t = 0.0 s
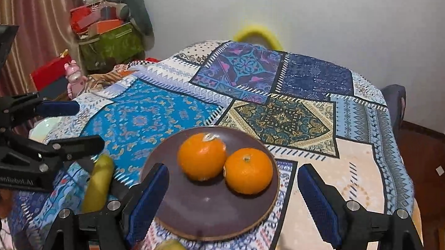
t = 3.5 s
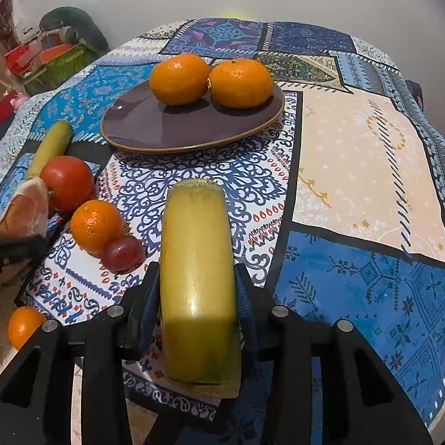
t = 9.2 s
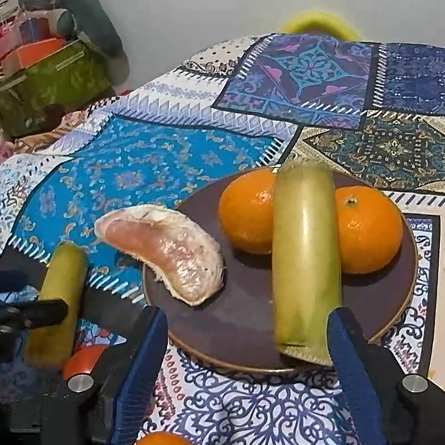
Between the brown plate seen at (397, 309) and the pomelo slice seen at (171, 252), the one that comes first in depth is the brown plate.
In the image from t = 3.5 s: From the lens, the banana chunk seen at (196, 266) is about 9.9 cm away.
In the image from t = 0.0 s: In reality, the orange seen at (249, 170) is 6.4 cm wide.
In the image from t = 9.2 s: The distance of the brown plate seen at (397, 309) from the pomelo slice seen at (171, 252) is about 15.7 cm.
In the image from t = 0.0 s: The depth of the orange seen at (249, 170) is 22.8 cm.
